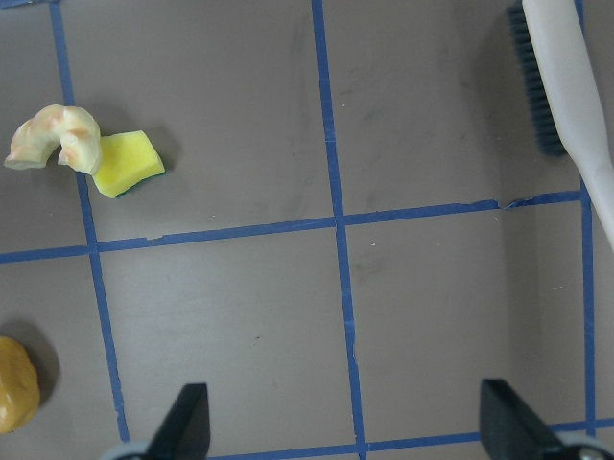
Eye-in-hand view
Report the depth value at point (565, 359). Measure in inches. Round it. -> Roughly 18 inches.
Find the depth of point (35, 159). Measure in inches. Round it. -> Roughly 16 inches.
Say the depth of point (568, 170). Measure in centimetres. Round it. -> Roughly 42 centimetres.
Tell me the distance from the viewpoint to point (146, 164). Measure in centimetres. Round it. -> Roughly 41 centimetres.
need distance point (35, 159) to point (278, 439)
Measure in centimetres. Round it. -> Roughly 36 centimetres.
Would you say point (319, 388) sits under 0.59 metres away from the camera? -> Yes.
